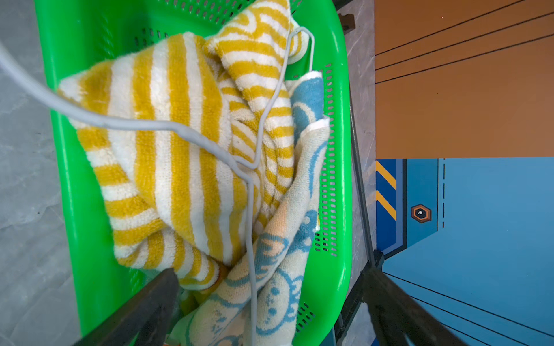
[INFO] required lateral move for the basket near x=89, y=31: Left.
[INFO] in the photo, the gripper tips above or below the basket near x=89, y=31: Below.
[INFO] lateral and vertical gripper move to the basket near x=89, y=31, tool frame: Left by 0.088 m, then up by 0.101 m.
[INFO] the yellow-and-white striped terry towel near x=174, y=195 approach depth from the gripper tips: 0.015 m.
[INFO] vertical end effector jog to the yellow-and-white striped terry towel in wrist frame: Up by 0.036 m.
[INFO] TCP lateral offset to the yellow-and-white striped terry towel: Left by 0.048 m.
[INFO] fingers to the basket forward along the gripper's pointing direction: 0.047 m.
